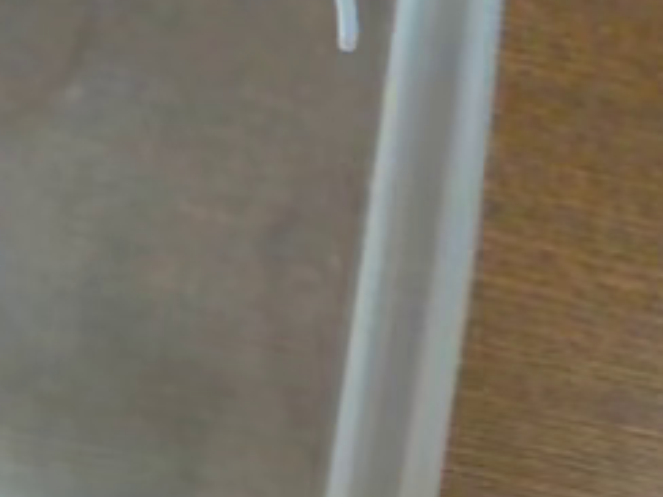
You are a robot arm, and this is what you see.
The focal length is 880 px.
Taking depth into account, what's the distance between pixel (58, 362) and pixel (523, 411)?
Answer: 3.6 inches
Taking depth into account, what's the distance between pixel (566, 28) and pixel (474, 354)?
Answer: 2.4 inches
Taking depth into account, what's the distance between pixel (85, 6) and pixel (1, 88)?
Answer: 0.9 inches
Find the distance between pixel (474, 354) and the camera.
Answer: Looks like 6.4 inches.
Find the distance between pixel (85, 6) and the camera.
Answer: Its depth is about 6.7 inches.
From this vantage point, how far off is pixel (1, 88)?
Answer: It's 6.9 inches away.
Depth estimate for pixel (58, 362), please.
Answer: Maybe 6.9 inches.
